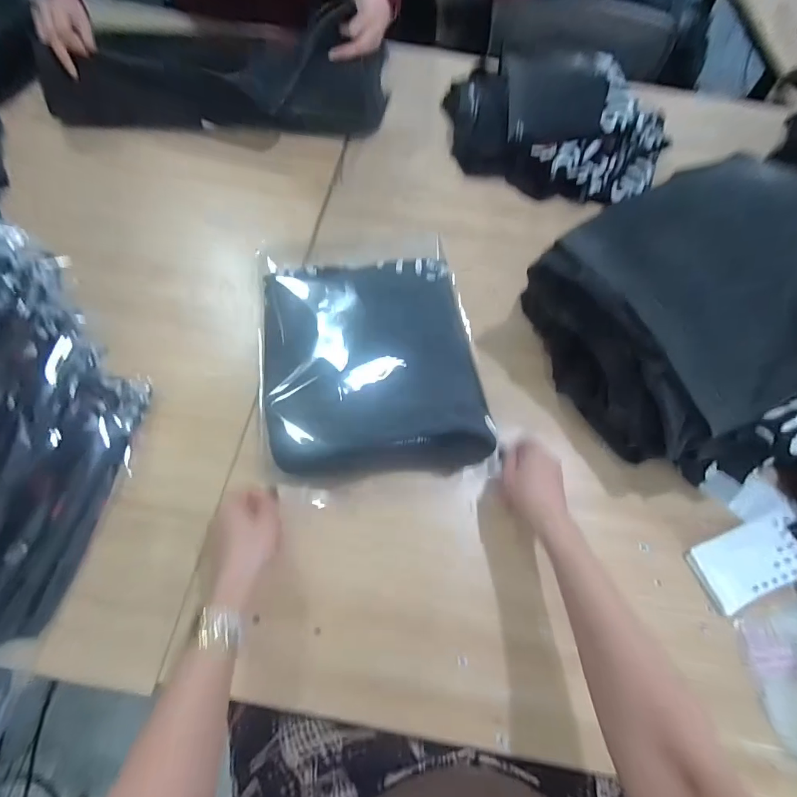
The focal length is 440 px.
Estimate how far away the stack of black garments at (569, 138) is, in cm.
79.5
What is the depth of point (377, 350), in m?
0.58
